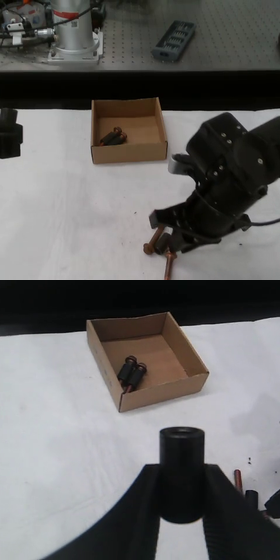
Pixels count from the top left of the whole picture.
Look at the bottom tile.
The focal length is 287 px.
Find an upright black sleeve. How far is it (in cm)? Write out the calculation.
Position in the image: (182, 469)
Edges: (180, 426), (180, 523)
Apparent size = 523 - 426 = 97 px
Real size ≈ 3.7 cm
Depth = focal length × real size / apparent size = 287 × 3.7 / 97 = 10.9 cm
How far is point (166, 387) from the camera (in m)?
0.428
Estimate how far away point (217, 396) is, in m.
0.496
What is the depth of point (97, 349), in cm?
44.0
